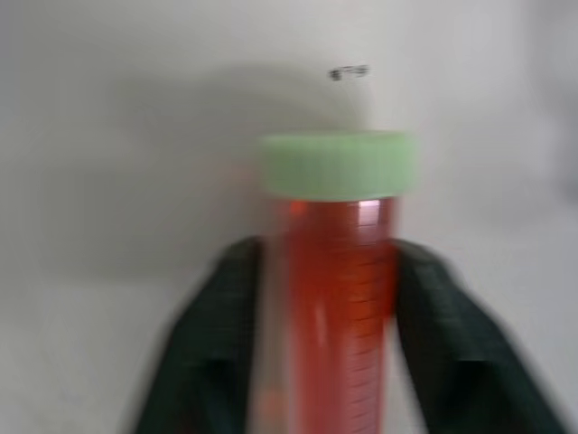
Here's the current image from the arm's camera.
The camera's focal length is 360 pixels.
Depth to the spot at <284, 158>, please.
Depth: 7.8 centimetres.
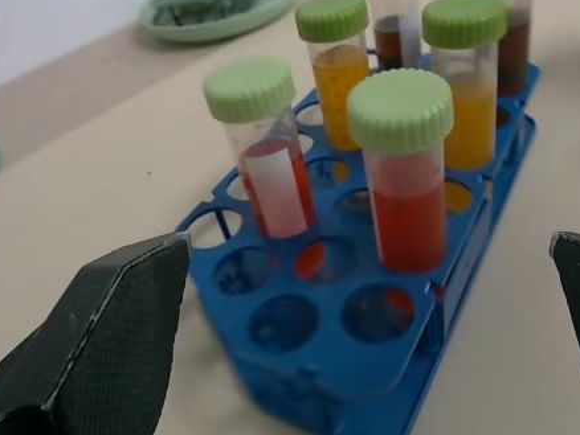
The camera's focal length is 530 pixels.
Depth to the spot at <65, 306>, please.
Depth: 7.2 centimetres.
